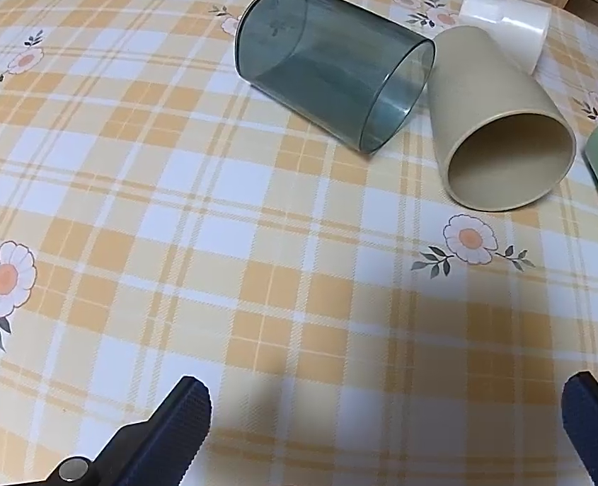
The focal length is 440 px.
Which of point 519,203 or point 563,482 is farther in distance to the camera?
point 519,203

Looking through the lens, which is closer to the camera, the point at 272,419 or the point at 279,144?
the point at 272,419

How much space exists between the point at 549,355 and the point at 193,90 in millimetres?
247

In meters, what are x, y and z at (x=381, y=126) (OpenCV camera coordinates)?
(0.044, -0.065, 0.233)

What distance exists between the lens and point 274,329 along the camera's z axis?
182 mm

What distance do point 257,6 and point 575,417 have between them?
0.228 metres

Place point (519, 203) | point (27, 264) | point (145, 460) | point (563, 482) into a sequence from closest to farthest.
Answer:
point (145, 460)
point (563, 482)
point (27, 264)
point (519, 203)

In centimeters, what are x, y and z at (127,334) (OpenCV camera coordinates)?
(-7.5, 3.8, 17.4)

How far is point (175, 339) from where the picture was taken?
0.175m

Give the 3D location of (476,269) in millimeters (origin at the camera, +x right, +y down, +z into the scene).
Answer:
(88, 13, 205)

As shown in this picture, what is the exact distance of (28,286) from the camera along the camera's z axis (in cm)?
17.9

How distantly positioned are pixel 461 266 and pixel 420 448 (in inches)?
3.62

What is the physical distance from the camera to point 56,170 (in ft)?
0.694

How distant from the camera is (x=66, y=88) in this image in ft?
0.797

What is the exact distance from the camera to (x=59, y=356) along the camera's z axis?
0.166 m

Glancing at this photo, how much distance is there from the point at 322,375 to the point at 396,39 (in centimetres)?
15.7

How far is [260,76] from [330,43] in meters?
0.049

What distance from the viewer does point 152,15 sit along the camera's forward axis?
0.289 m

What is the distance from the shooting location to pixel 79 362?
0.543 ft

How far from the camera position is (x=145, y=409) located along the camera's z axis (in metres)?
0.160

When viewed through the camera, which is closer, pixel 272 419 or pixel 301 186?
pixel 272 419

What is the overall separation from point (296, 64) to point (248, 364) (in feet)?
0.469

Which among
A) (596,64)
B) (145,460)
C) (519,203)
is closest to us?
(145,460)
